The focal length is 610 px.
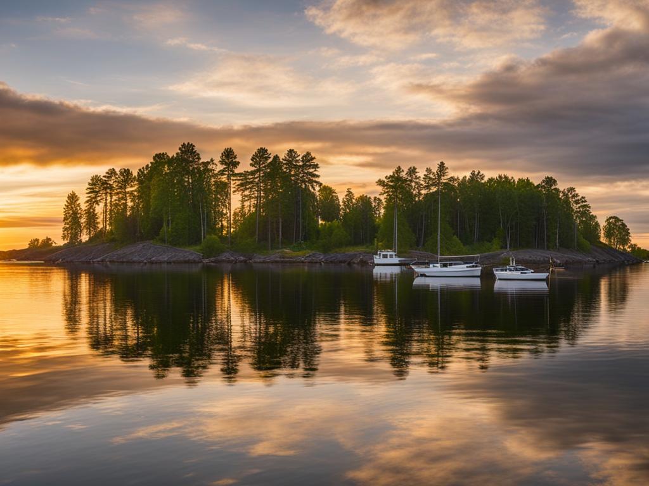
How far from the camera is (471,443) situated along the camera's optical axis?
1569cm

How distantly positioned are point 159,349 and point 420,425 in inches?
670

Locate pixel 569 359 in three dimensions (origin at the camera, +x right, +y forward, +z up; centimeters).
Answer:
(1126, 2835, -539)

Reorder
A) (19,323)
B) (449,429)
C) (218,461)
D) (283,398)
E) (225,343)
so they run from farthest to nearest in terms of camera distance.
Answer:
(19,323), (225,343), (283,398), (449,429), (218,461)

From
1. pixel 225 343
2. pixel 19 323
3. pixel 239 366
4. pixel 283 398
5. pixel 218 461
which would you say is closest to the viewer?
pixel 218 461

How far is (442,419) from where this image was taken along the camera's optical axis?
17843 mm

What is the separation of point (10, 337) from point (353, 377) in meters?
22.3

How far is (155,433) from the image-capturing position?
16.1 m

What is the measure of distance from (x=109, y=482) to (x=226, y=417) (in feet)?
17.1

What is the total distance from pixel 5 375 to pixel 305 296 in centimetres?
4131

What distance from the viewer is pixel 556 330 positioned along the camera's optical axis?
3917 centimetres

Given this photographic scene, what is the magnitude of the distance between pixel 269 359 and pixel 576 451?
50.2ft

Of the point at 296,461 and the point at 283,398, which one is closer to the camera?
the point at 296,461

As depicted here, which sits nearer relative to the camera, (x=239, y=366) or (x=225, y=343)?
(x=239, y=366)

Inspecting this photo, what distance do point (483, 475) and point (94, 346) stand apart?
23372 millimetres

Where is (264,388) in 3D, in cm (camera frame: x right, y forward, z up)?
(-215, 2167, -523)

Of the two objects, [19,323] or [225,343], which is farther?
[19,323]

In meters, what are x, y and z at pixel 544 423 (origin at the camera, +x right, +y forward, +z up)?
(6.27, 17.59, -5.18)

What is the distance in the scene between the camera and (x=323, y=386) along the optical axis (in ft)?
72.2

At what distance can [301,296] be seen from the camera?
6383 cm

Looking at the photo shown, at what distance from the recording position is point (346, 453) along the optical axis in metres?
14.8

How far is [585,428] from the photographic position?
17191 millimetres

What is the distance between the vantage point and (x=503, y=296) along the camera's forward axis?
6745cm
